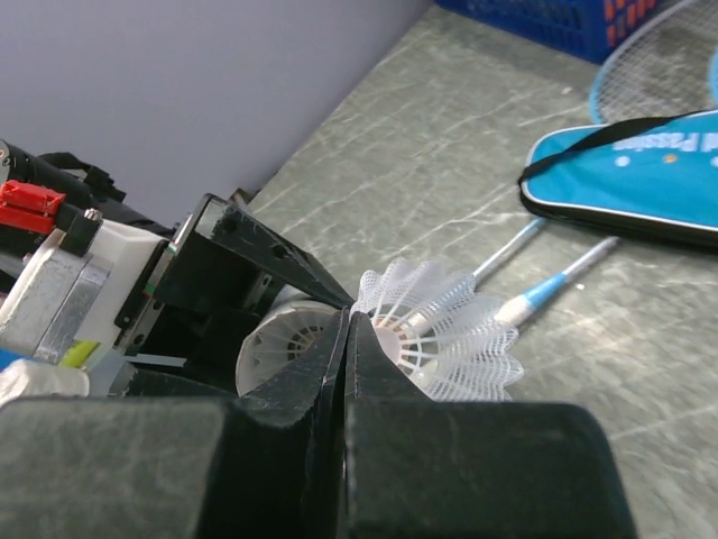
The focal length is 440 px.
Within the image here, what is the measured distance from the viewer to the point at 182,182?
749 mm

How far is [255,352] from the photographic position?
0.700 ft

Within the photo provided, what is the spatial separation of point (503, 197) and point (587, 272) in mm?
136

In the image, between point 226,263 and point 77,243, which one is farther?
point 226,263

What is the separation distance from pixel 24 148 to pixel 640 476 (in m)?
0.815

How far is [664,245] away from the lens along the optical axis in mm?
419

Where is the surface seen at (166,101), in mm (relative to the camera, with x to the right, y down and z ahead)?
(-302, -249, 659)

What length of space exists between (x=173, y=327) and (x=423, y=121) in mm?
505

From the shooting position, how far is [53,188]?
23.1cm

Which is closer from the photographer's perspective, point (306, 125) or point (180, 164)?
point (180, 164)

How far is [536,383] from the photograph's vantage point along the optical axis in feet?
1.419

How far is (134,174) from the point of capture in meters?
0.700

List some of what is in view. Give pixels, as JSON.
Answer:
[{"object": "small white feathered shuttlecock", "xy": [438, 326]}]

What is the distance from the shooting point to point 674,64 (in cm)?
47.3

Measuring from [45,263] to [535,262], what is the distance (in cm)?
43.8

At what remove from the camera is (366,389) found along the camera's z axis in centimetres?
8.3

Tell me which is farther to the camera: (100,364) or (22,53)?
(100,364)

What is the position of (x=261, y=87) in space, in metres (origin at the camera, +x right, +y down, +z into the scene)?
(-0.172, -0.294, 0.716)
